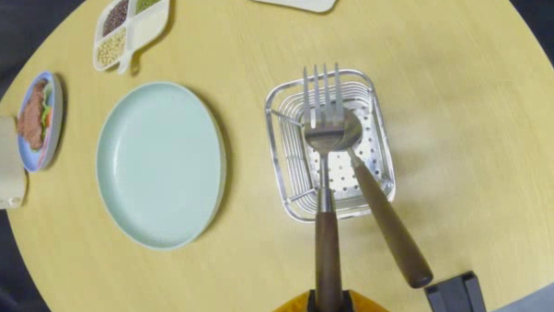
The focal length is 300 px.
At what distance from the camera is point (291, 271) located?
27.9 centimetres

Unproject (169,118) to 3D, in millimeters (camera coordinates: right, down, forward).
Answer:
(-128, -50, 331)

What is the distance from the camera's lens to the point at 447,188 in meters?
0.23

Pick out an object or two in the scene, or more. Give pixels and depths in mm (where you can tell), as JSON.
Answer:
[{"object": "wire cutlery holder", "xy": [294, 171]}, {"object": "plate", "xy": [160, 165], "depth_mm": 332}, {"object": "spoon", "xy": [379, 197]}, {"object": "bench", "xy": [461, 105], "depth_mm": 236}]

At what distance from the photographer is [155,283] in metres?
0.34

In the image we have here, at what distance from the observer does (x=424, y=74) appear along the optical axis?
0.25 metres

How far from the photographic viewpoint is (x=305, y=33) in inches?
11.63

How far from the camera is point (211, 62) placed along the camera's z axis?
0.33 metres

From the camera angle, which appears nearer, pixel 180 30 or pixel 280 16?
pixel 280 16

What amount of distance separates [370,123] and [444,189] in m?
0.10

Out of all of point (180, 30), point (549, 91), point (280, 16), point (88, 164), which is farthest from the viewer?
point (88, 164)

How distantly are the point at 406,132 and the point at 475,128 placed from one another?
0.07 m

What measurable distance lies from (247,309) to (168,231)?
135 mm

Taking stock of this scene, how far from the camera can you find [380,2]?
271mm

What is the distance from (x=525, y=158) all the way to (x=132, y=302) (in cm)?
54.9

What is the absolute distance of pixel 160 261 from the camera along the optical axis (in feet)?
1.10

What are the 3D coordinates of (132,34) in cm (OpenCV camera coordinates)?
(-22.8, -20.3, 36.7)

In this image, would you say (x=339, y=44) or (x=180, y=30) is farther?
(x=180, y=30)
